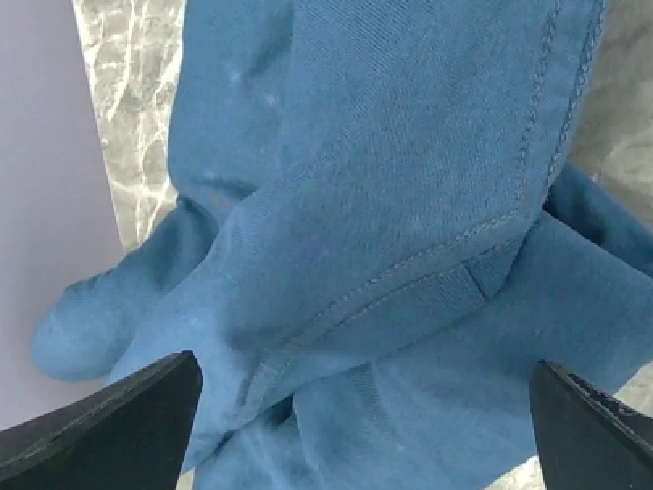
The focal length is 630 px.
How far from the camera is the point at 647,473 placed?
0.254 feet

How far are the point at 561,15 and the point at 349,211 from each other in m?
0.06

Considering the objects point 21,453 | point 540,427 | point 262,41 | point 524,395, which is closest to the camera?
point 21,453

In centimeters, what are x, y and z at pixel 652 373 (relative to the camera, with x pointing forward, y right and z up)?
(19.6, 10.7, -4.2)

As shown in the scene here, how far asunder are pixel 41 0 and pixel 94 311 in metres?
0.13

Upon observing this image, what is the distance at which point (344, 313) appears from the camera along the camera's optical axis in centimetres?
15.2

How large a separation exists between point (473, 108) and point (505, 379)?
7.0 centimetres

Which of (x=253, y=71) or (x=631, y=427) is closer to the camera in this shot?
(x=631, y=427)

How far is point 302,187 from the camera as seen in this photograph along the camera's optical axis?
144 mm

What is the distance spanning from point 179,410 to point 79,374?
0.14 metres

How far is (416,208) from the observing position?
13.4 centimetres

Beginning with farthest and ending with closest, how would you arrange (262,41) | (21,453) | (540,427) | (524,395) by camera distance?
(262,41)
(524,395)
(540,427)
(21,453)

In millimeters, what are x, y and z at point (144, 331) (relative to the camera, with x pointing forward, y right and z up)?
(194, -55, -26)

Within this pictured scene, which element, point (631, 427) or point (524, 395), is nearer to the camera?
point (631, 427)

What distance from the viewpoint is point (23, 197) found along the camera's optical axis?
0.925ft

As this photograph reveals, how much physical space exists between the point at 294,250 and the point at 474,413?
65 millimetres

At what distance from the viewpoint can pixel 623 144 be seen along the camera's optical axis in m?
0.18

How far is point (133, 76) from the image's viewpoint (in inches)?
10.29

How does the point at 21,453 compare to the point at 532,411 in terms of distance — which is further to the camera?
the point at 532,411

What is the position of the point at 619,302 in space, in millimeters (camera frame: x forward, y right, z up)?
(140, 68, -13)

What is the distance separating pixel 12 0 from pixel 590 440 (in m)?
0.26

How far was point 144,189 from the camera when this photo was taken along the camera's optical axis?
27.8 centimetres

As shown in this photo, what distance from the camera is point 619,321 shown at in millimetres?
141
